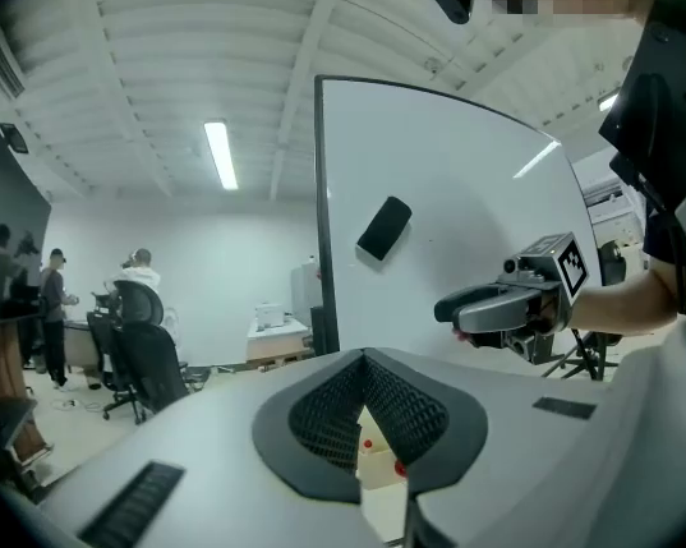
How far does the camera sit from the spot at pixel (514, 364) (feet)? 1.1 feet
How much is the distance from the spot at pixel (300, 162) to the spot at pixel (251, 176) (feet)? 2.8 feet
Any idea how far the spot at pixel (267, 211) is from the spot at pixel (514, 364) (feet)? 11.4 feet
